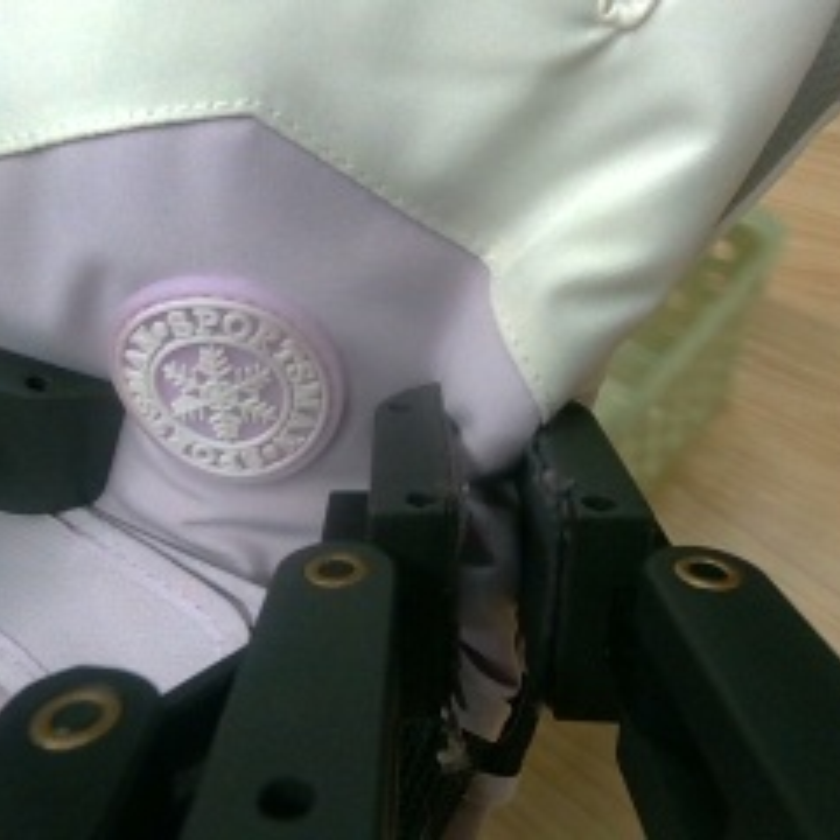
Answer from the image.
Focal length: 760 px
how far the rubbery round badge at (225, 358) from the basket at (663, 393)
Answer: 17.4 centimeters
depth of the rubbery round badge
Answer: 9.7 centimeters
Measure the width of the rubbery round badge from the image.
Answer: 2.8 centimeters
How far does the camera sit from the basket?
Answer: 23.7 centimeters
